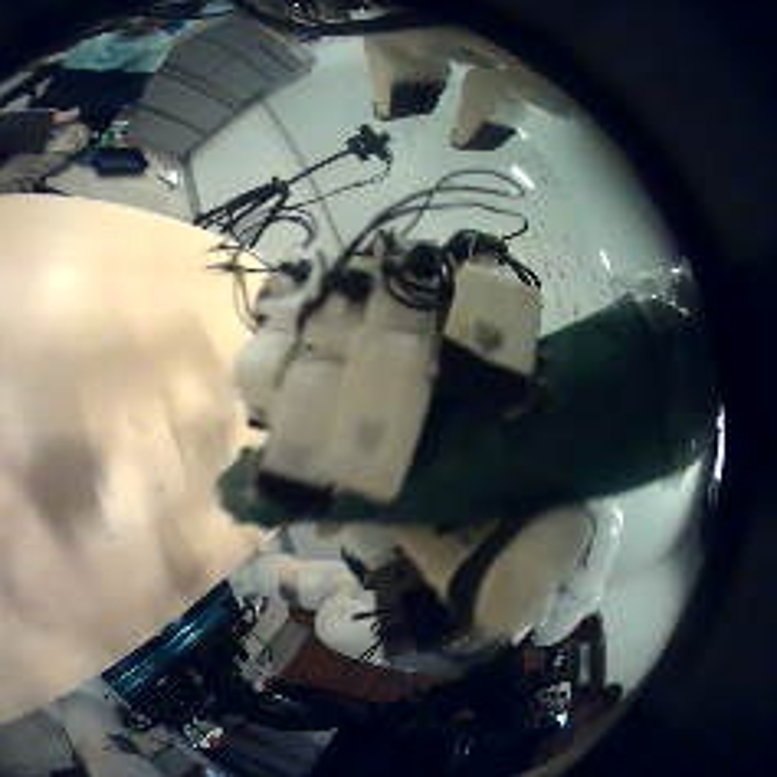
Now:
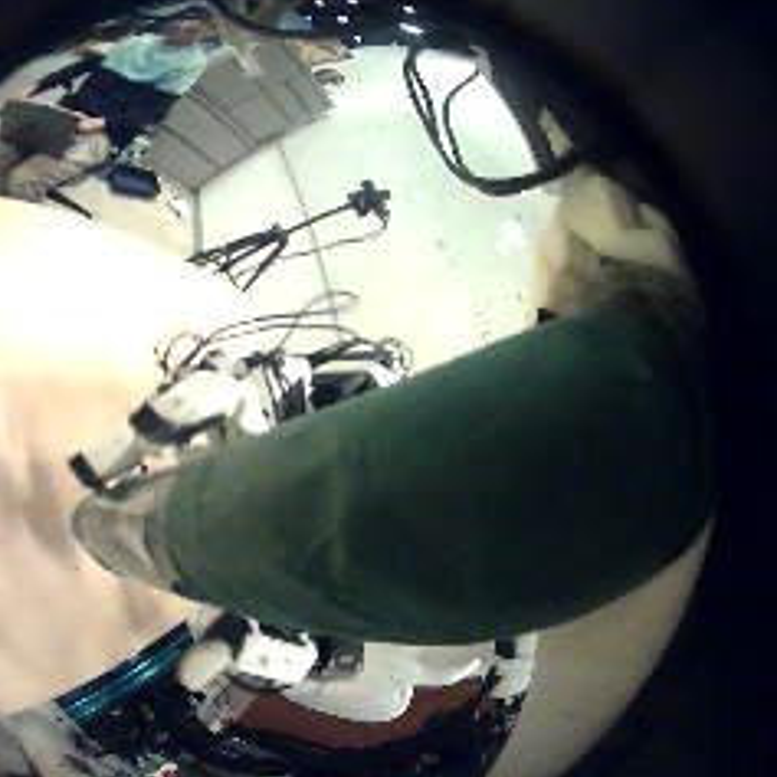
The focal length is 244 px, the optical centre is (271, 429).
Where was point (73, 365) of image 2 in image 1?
[91, 337]
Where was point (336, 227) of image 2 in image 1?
[338, 174]
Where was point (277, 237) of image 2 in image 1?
[277, 190]
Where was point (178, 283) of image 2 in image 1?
[189, 246]
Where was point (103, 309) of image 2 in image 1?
[113, 280]
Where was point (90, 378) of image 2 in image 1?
[110, 348]
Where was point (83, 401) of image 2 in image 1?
[106, 371]
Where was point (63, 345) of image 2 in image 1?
[79, 320]
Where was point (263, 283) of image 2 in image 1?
[270, 236]
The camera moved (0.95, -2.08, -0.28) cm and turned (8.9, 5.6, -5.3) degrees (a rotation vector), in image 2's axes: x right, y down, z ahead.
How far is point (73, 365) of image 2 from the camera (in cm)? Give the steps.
Match in image 1: (91, 337)
Lens distortion: too large to triangulate
Depth ≈ 29.1 cm
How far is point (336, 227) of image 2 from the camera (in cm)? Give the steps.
Match in image 1: (338, 174)
Lens distortion: too large to triangulate
Depth ≈ 97.2 cm
